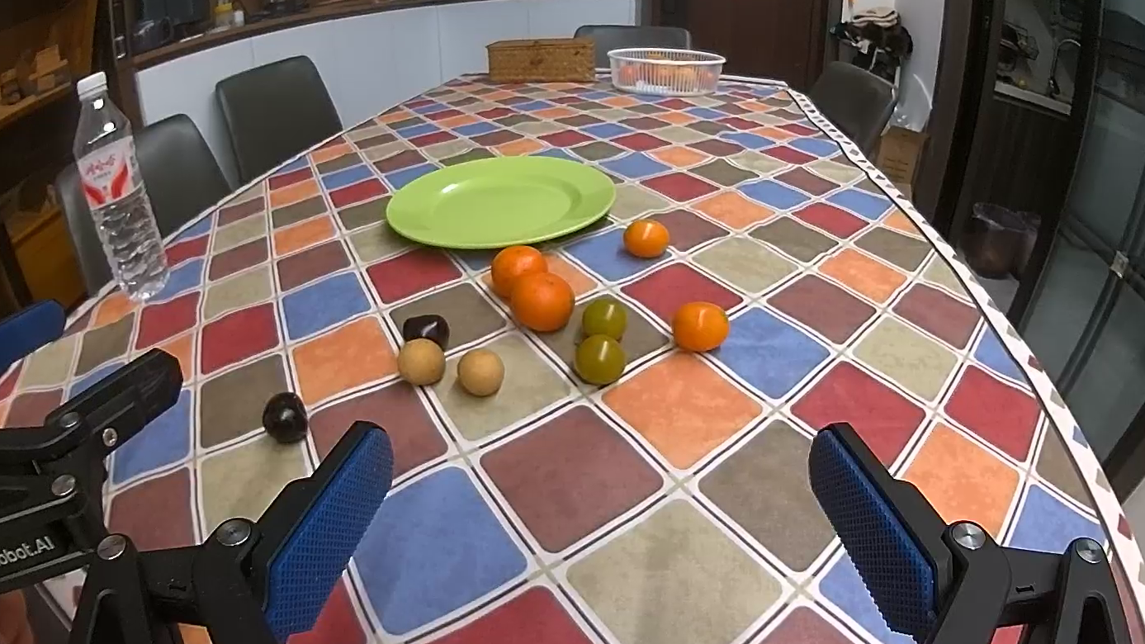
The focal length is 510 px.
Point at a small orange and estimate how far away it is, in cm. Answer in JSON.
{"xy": [541, 298], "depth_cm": 31.0}
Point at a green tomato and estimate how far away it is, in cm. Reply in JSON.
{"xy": [600, 358], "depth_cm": 27.5}
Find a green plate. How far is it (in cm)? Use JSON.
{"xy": [499, 201], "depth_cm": 49.7}
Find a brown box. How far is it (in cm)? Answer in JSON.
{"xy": [513, 60], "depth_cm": 112.2}
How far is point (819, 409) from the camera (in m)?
0.263
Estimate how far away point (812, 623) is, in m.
0.156
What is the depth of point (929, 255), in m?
0.414
